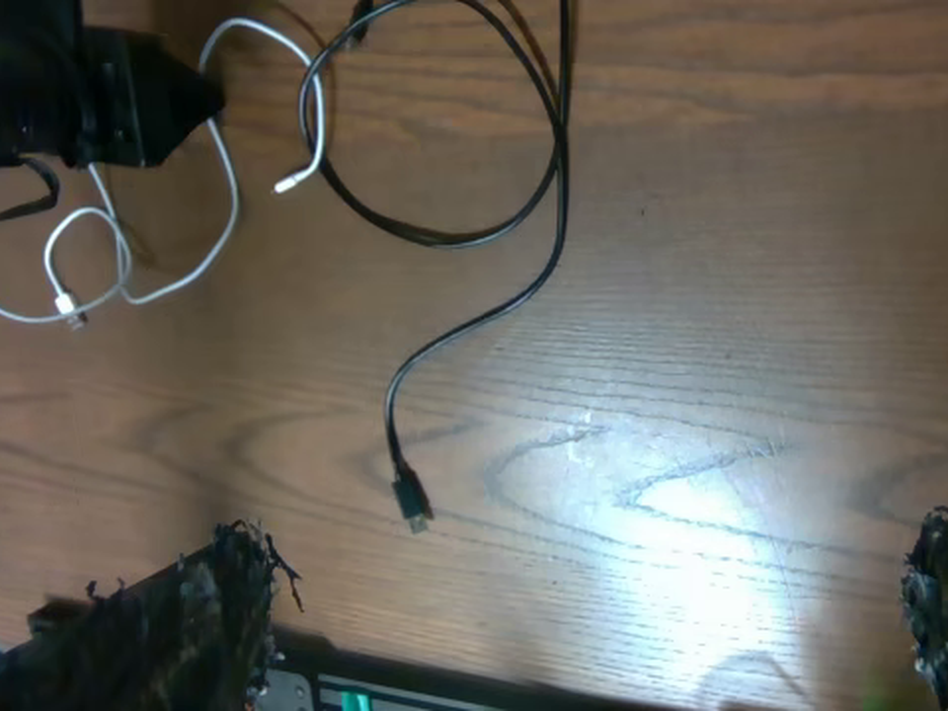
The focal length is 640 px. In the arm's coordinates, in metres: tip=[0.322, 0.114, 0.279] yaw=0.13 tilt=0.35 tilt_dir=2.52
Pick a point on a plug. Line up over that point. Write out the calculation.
Plug: at (409, 492)
Going straight down, the gripper lands at: (704, 320)
Error right in the picture ≈ -0.195 m
Error up in the picture ≈ -0.130 m
Picture right, in the arm's axes = (cos(yaw), sin(yaw)) = (cos(0.13), sin(0.13)) = (0.992, 0.130)
Picture up, in the arm's axes = (-sin(yaw), cos(yaw)) = (-0.130, 0.992)
Move = error right * picture right + error up * picture up = -0.195 * (0.992, 0.130) + (-0.130) * (-0.130, 0.992) = (-0.177, -0.154) m
Goal = tip + move = (0.322, 0.114) + (-0.177, -0.154) = (0.145, -0.040) m
Distance to move = sqrt((-0.177)^2 + (-0.154)^2) = 0.235 m
Already lined up (within 0.02 m)? 0.235 >= 0.02, so no
